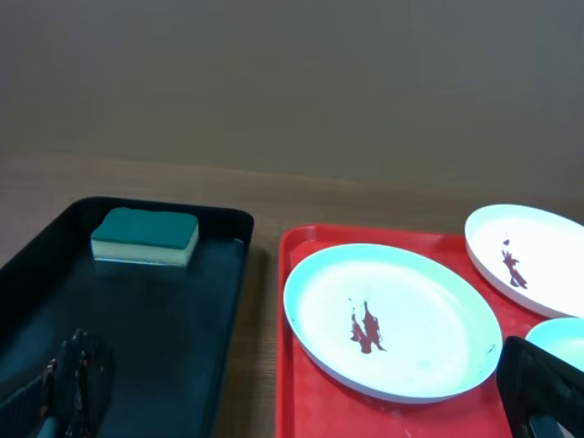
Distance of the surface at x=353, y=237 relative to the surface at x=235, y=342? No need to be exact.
Roughly 8 inches in a straight line.
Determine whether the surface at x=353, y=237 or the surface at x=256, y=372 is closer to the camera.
The surface at x=256, y=372, it seems.
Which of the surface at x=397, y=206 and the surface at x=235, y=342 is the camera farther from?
It's the surface at x=397, y=206.
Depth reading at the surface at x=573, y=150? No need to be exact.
24 inches, roughly.
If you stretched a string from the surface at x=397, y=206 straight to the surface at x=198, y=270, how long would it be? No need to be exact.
It's about 12 inches.
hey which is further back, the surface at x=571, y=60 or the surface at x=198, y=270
Farther: the surface at x=571, y=60
